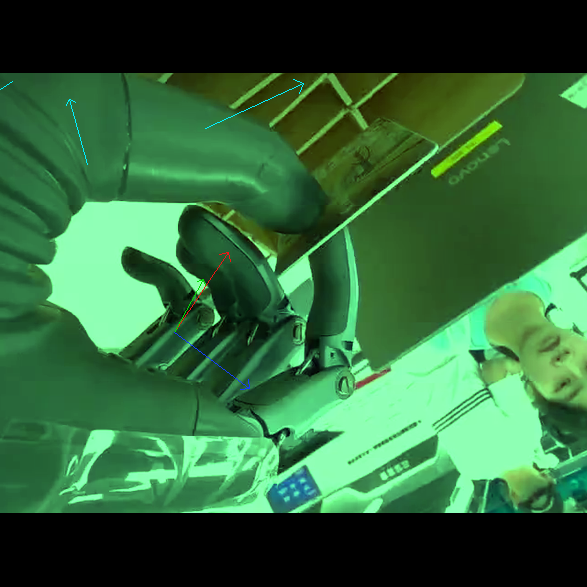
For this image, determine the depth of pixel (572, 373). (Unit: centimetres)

70.6 centimeters

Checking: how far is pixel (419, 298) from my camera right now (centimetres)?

32.2 centimeters

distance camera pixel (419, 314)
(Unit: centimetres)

31.9 centimeters

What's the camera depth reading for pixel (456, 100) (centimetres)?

25.1 centimeters

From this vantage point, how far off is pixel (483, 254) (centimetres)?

30.2 centimeters

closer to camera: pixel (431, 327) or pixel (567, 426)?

Pixel (431, 327)

